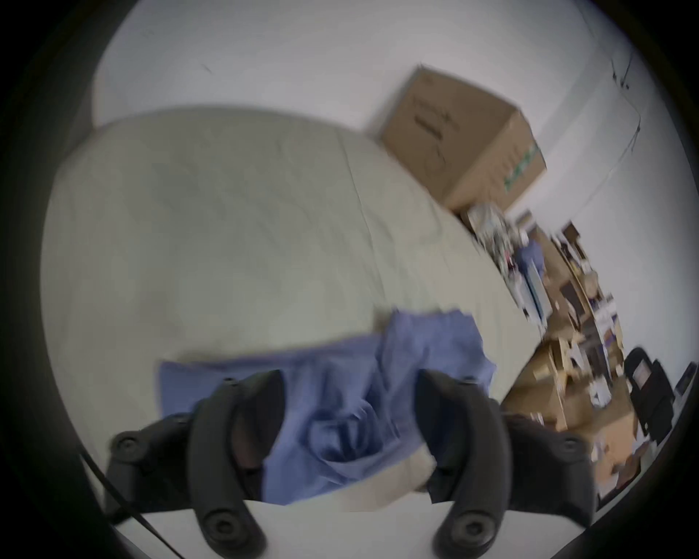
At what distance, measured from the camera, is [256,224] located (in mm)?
284

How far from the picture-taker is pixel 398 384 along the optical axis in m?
0.218

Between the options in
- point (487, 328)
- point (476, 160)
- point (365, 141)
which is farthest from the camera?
point (365, 141)

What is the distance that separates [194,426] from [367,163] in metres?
0.727

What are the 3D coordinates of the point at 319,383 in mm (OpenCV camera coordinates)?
(-30, 103, 187)

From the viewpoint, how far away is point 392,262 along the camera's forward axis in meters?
0.366

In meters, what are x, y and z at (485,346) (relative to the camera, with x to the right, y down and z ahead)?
(0.287, 0.141, 0.362)

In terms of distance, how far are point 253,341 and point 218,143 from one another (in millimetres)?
480

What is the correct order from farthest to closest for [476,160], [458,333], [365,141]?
1. [365,141]
2. [476,160]
3. [458,333]

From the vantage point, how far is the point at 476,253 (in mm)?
609

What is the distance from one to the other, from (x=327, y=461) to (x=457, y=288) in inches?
16.24

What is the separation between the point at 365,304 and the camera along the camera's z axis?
0.949 ft

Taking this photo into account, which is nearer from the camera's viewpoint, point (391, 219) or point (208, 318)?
point (208, 318)

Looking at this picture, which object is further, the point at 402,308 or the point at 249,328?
the point at 402,308

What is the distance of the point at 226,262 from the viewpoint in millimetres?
230

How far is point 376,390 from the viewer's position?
205 mm

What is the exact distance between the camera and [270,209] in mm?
311

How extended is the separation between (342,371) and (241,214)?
0.864 feet

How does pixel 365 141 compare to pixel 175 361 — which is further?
pixel 365 141

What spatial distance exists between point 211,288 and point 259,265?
0.069m

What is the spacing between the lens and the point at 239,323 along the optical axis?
0.201 m

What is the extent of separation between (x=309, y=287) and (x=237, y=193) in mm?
214

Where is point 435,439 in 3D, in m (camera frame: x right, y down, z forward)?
(0.039, 0.072, 0.070)
